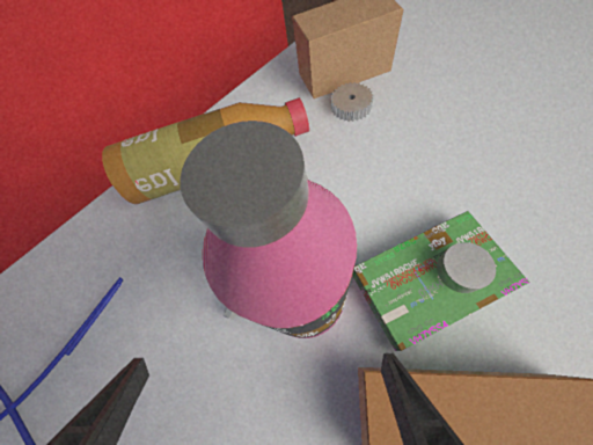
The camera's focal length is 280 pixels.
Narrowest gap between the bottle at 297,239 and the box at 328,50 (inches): 7in
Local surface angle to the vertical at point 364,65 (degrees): 0 deg
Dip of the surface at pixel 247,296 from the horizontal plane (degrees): 61 deg
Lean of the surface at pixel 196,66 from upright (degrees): 0 deg
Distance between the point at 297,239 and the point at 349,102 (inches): 9in
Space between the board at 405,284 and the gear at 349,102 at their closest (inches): 5in
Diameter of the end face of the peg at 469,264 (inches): 1in
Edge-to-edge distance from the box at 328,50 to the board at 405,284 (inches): 7in
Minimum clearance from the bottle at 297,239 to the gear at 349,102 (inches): 6in
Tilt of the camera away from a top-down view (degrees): 26 deg
